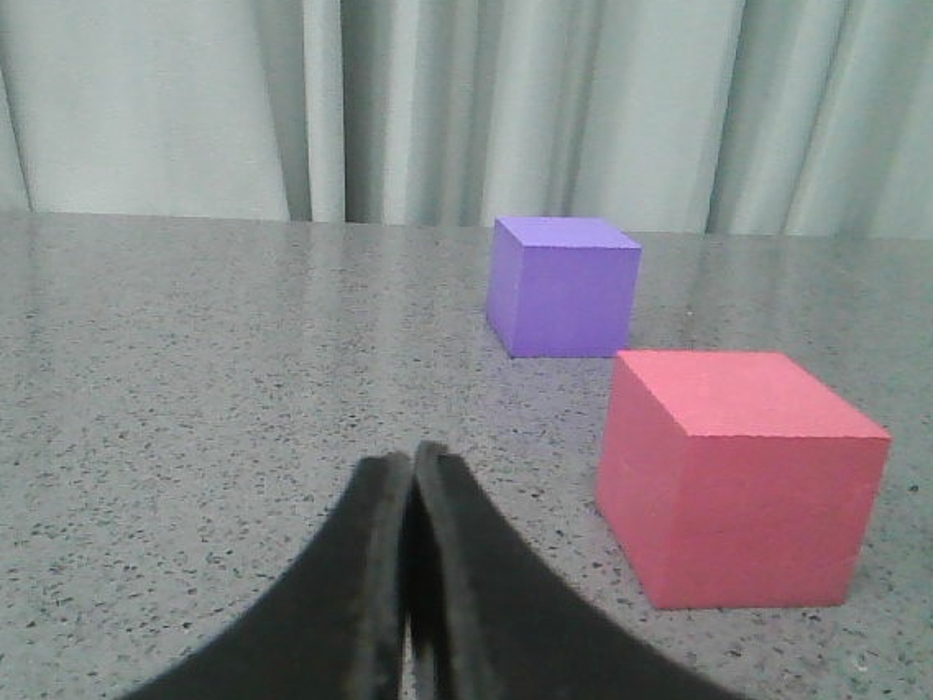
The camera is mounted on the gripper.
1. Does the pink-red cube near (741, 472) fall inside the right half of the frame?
Yes.
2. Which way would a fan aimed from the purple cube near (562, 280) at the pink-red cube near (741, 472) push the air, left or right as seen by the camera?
Right.
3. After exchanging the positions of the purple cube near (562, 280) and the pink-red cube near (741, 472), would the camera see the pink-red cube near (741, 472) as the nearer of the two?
No.
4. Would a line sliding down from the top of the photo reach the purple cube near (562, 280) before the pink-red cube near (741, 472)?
Yes.
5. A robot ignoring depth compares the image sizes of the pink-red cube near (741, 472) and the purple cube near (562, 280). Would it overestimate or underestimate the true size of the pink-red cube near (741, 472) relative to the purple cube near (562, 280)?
Overestimate.
